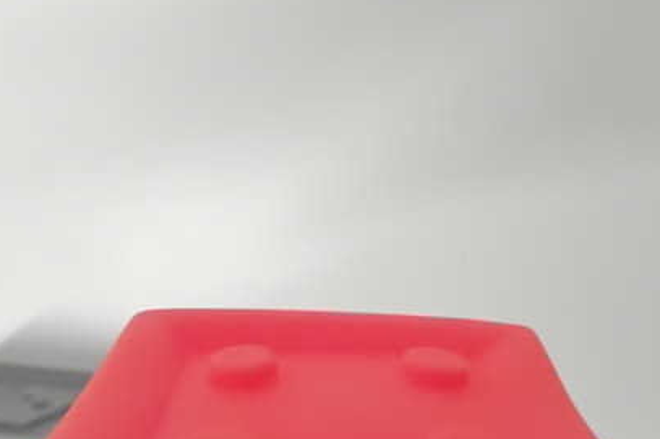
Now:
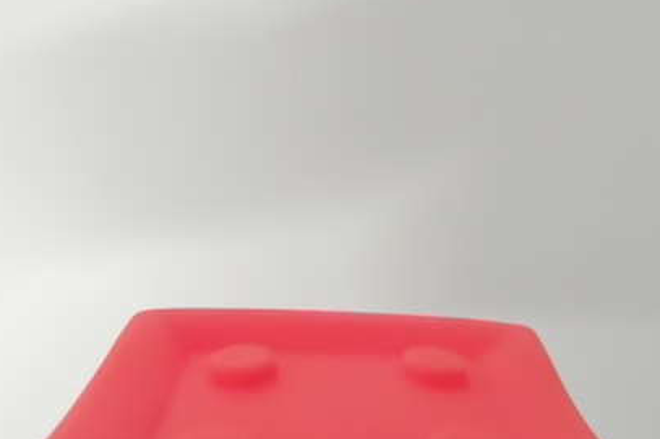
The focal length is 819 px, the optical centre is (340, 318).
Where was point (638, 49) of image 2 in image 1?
out of view
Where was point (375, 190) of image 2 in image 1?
out of view
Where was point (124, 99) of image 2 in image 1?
out of view
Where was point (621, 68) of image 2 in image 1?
out of view
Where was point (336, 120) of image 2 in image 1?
out of view
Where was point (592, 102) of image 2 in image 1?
out of view
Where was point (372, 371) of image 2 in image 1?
moved
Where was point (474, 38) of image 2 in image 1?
out of view
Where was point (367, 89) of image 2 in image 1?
out of view
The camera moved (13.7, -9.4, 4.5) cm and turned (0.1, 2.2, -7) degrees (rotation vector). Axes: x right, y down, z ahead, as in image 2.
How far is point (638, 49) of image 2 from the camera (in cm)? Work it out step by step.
In image 1: out of view, so can't triangulate
Depth ≈ 18.0 cm
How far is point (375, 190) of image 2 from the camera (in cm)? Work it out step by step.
In image 1: out of view, so can't triangulate
Depth ≈ 18.9 cm
